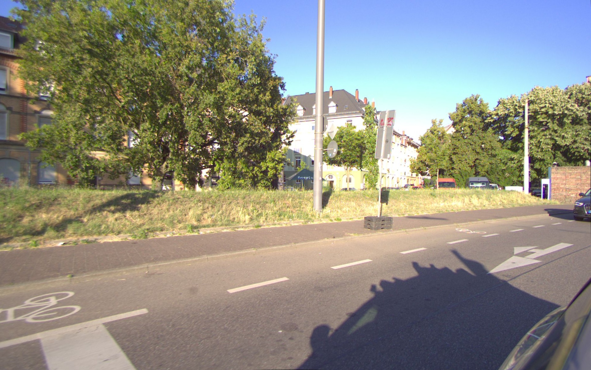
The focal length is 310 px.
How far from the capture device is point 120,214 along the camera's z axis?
25.3 feet

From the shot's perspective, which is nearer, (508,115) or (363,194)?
(363,194)

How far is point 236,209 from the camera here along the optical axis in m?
9.64

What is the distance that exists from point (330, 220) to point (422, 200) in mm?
7616

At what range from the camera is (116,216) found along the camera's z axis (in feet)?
24.7

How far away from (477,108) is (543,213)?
38362mm

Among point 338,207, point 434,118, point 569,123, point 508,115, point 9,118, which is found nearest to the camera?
point 338,207

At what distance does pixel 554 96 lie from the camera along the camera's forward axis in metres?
39.5

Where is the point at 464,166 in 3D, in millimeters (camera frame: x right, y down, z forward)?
(26272, -2189, 46450)

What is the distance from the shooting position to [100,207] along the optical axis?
7854mm

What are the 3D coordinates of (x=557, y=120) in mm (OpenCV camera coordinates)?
(34490, -7639, 39664)

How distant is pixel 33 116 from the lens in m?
25.2

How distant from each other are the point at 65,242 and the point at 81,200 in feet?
6.17

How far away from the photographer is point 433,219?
37.7ft

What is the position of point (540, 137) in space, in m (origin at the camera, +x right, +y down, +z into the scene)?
(33.18, -5.69, 40.67)

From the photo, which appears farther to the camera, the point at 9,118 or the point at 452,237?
the point at 9,118

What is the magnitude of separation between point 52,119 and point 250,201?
38.0ft

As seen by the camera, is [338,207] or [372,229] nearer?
[372,229]

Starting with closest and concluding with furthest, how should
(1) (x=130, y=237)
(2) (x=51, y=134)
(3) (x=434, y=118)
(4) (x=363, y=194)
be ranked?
(1) (x=130, y=237) < (4) (x=363, y=194) < (2) (x=51, y=134) < (3) (x=434, y=118)

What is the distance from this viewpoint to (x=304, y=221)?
9.79 m

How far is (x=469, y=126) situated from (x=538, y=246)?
45090 mm

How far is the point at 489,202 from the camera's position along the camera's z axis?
61.0ft

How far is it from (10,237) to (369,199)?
1207 centimetres
